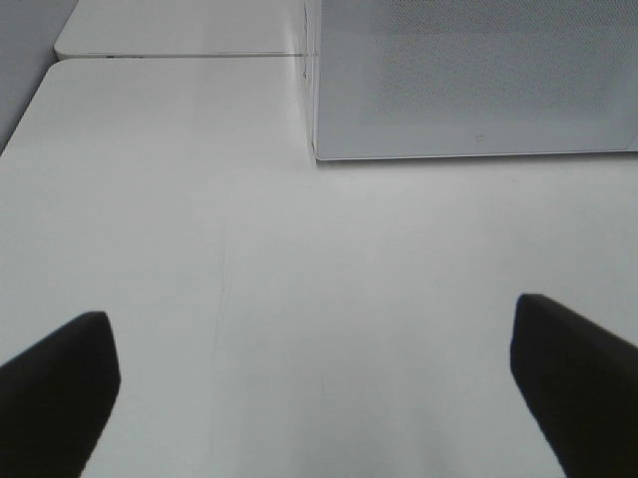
Horizontal and vertical move so the jaws point at the microwave seen at (413, 79)? Answer in a sentence.
You'd go 97mm right and 29mm up.
Along the gripper's pointing direction, would the microwave seen at (413, 79) lie beyond a 180mm advance? Yes or no?
Yes.
